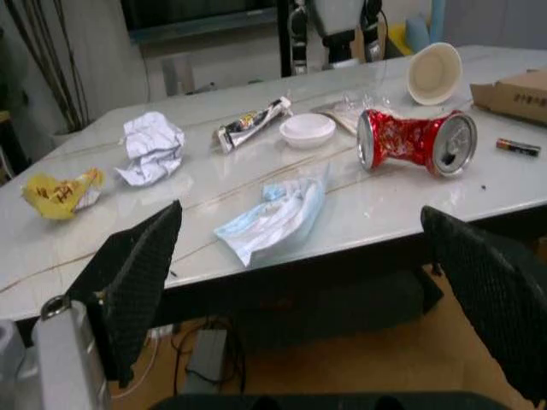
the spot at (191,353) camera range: 118.8 cm.
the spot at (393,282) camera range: 118.7 cm.
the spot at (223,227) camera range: 29.7 cm.
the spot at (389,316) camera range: 115.8 cm.
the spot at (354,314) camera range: 113.8 cm.
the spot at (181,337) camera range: 125.6 cm.
